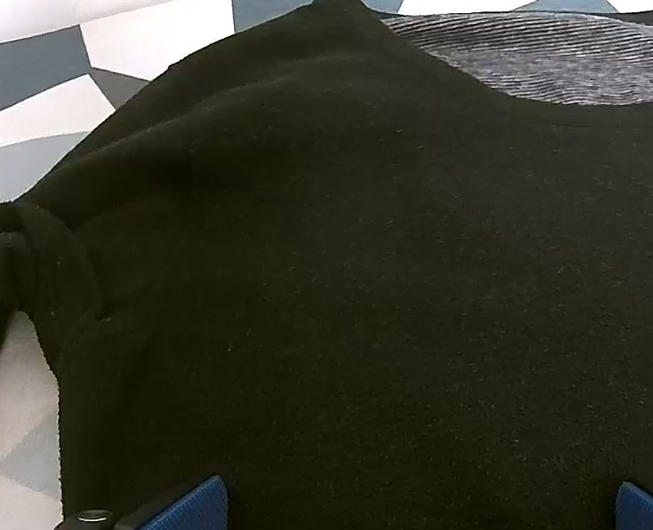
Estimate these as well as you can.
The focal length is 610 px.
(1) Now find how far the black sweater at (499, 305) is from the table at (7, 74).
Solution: roughly 12.0 in
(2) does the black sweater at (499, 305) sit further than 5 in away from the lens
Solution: Yes
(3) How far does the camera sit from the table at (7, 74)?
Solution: It's roughly 12.2 in from the lens.
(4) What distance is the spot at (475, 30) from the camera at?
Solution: It's about 9.8 in away.
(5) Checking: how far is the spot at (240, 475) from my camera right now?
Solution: I'd say 5.6 in.
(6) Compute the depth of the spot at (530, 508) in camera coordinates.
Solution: Its depth is about 5.0 in.
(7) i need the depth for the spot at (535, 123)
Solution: About 8.1 in.
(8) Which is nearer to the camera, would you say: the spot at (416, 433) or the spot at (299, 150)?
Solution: the spot at (416, 433)
